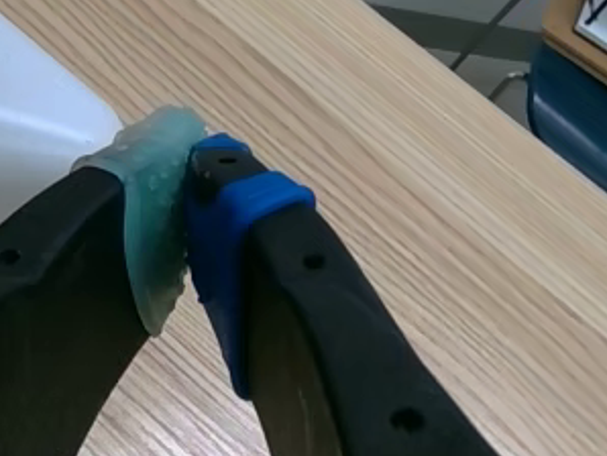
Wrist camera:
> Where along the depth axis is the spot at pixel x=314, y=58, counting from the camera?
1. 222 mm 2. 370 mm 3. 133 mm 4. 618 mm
2
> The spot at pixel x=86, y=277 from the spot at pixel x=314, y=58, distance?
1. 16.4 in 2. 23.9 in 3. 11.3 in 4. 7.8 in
3
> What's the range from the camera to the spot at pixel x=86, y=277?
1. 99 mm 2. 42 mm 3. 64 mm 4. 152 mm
1
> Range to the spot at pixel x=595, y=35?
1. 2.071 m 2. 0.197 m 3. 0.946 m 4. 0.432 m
3
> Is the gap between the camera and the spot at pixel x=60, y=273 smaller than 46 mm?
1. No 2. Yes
1
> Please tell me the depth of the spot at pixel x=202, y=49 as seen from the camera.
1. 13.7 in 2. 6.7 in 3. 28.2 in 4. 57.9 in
1
